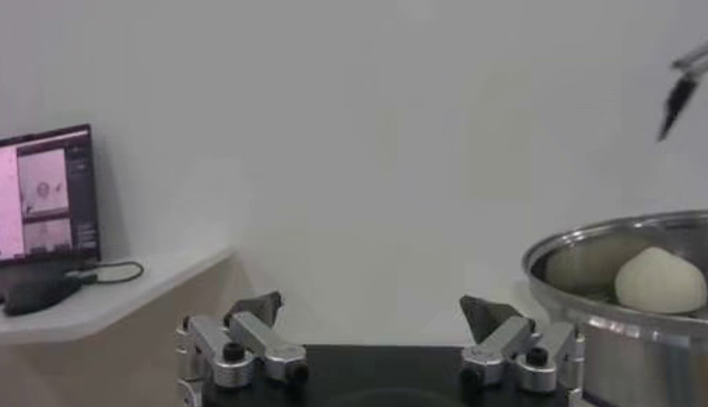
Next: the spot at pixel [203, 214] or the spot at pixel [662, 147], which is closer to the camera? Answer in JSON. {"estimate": "spot at pixel [662, 147]"}
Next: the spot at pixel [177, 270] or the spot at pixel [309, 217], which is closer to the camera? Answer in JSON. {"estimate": "spot at pixel [177, 270]"}
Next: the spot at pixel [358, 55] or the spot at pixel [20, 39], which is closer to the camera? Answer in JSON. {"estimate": "spot at pixel [358, 55]"}
